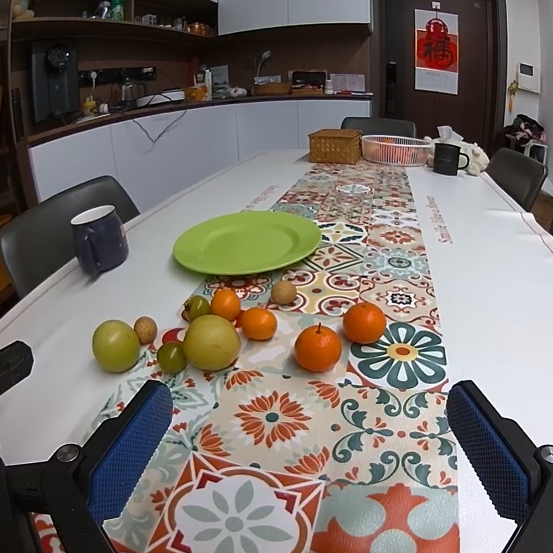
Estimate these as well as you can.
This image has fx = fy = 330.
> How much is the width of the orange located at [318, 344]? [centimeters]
Around 4.1 cm across.
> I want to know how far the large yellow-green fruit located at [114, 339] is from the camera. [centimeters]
Somewhere near 26.4 cm.
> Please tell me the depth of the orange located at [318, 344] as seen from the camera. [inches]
Roughly 10.7 in from the viewpoint.
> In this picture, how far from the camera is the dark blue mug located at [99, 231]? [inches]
Roughly 16.5 in.
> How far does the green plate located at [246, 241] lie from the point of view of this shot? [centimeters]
It's 51.3 cm away.
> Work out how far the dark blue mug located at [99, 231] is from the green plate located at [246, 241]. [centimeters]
23.2 cm
